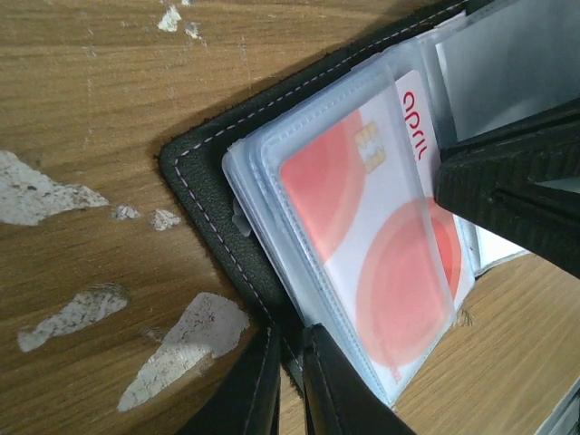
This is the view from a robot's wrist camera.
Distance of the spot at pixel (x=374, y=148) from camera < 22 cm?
Yep.
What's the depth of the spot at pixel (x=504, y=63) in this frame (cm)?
Approximately 11.0 cm.
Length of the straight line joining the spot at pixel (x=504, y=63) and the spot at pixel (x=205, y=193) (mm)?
About 101 mm apart.
